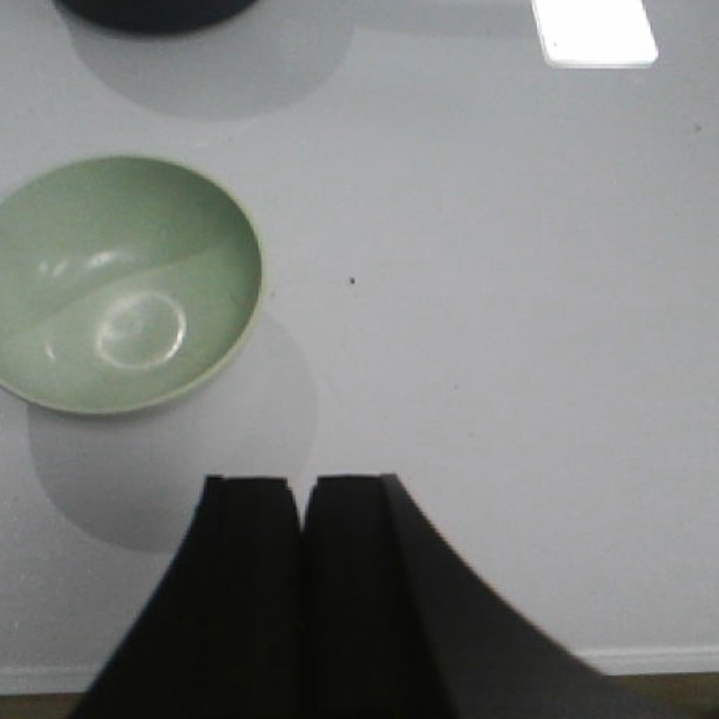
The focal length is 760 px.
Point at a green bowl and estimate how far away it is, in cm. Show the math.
Pixel: (108, 290)
Edges: (108, 157), (108, 413)
Apparent size = 413 − 157 = 256 px
Actual size ≈ 12.4 cm
Depth = focal length × actual size ÷ apparent size = 760 × 12.4 ÷ 256 = 36.8 cm
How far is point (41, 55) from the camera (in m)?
0.48
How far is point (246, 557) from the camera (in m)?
0.09
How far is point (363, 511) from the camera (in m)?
0.10
